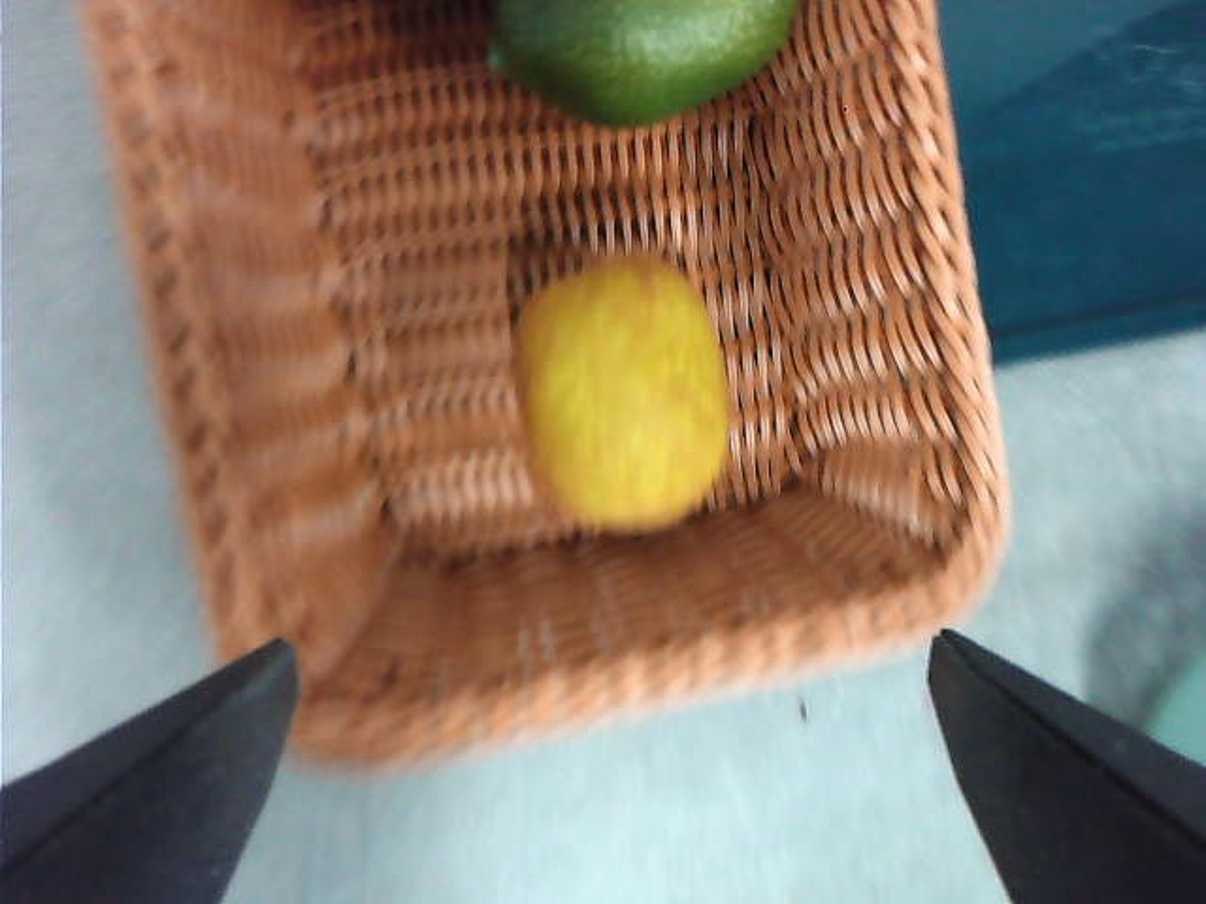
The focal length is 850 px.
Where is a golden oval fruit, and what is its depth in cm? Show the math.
Position in the image: (622, 394)
Opposite edges: (606, 262), (644, 530)
Size in the image = √((644 - 606)² + (530 - 262)²) = 271 px
True size ≈ 7.0 cm
Distance = focal length · true size / size in the image = 850 · 7.0 / 271 = 22.0 cm
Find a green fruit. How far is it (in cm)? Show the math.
Position in the image: (645, 46)
Opposite edges: (492, 63), (767, 63)
Size in the image = 767 - 492 = 275 px
True size ≈ 7.4 cm
Distance = focal length · true size / size in the image = 850 · 7.4 / 275 = 22.9 cm
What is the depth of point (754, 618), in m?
0.214
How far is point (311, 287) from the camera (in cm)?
23.8
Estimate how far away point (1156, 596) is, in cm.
30.1
